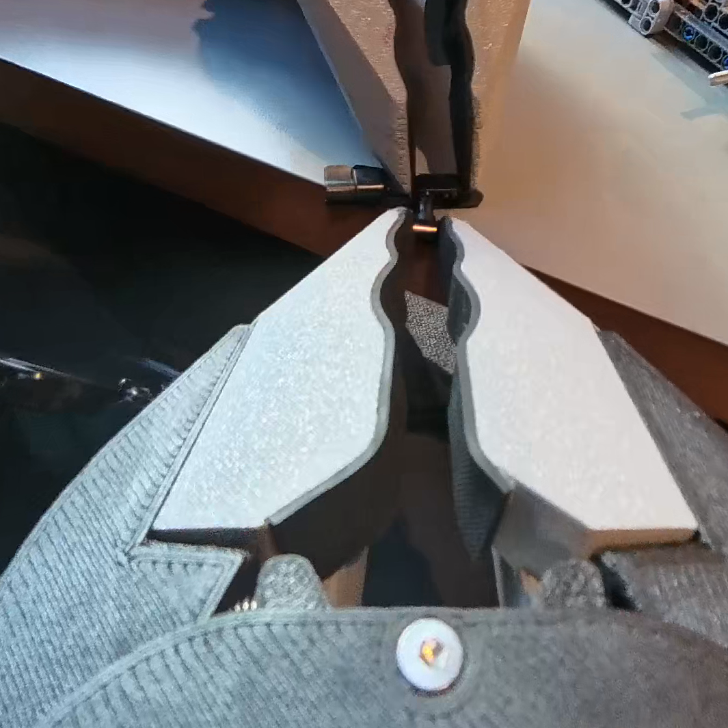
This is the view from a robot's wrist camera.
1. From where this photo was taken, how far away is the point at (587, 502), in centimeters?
6.8 cm.
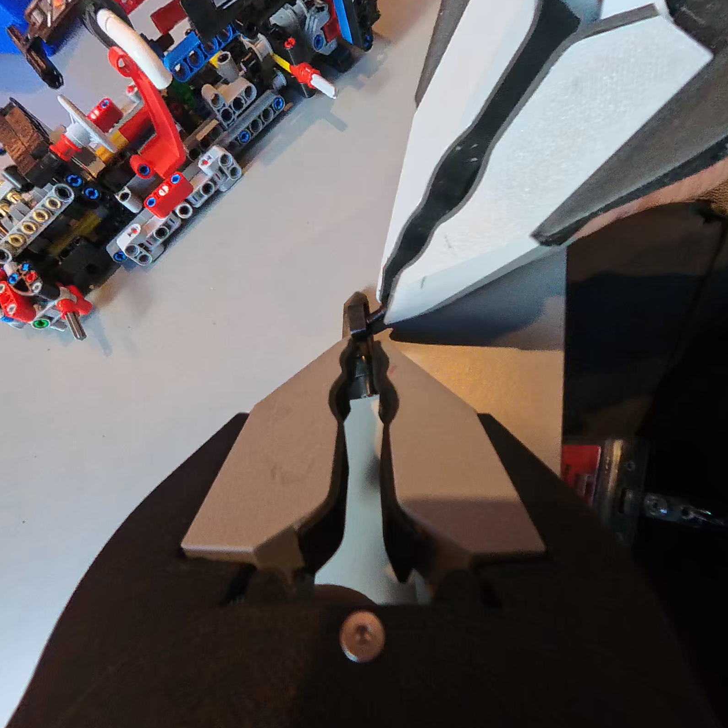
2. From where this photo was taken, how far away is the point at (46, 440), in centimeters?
18.5 cm.
